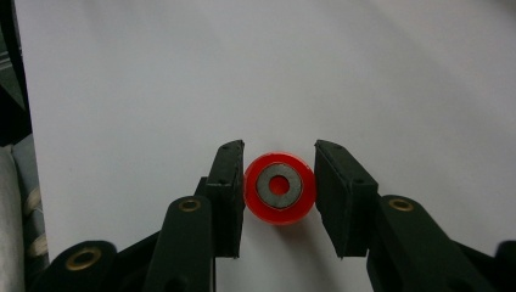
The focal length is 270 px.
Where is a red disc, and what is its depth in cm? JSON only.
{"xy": [280, 215], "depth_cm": 9.0}
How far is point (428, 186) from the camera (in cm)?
12.5
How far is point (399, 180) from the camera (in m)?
0.127
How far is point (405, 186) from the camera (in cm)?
12.5
